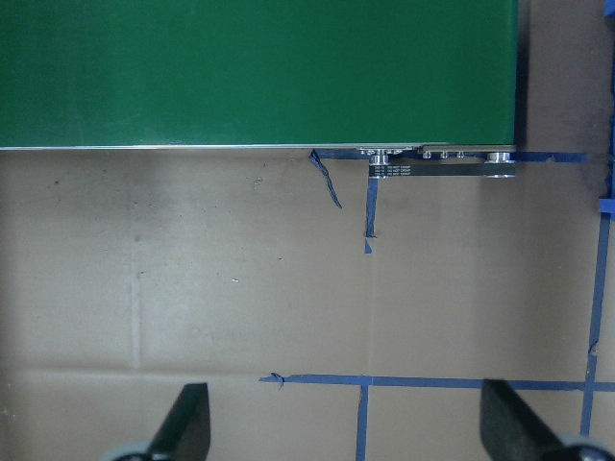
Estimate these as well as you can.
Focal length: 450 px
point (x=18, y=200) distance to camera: 470 mm.
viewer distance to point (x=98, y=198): 467 mm.
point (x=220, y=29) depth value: 380 mm.
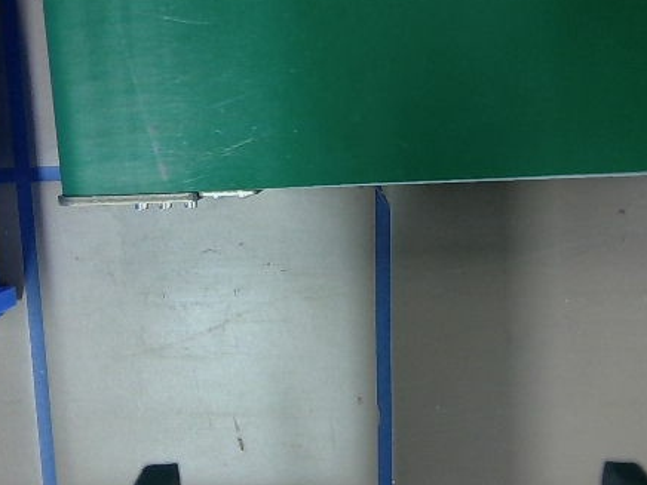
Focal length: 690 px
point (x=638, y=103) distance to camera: 376 mm.
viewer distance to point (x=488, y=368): 477 mm.
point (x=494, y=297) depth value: 468 mm.
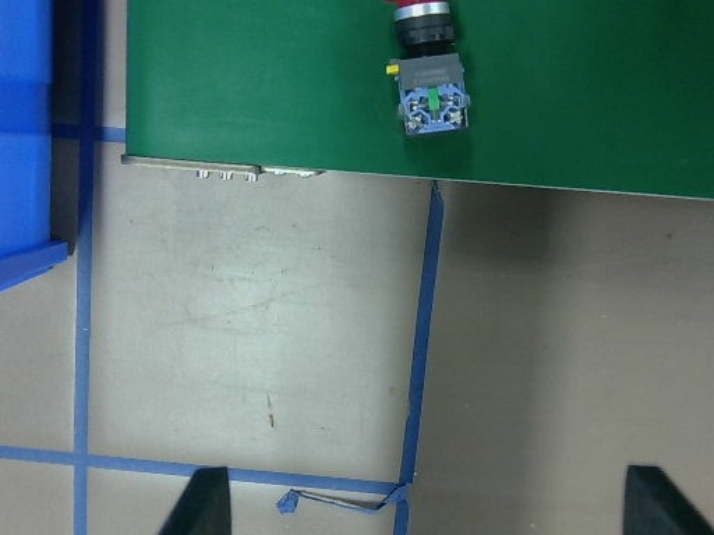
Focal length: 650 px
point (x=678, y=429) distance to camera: 462 mm.
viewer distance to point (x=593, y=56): 350 mm.
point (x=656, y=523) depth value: 128 mm.
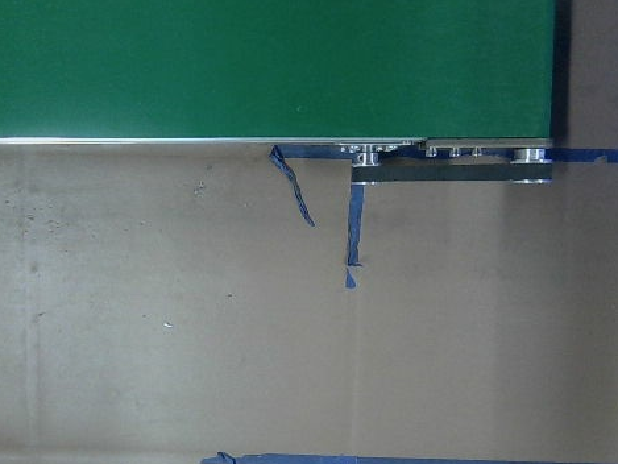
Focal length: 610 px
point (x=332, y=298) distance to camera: 466 mm.
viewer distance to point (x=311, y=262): 464 mm.
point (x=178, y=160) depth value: 456 mm.
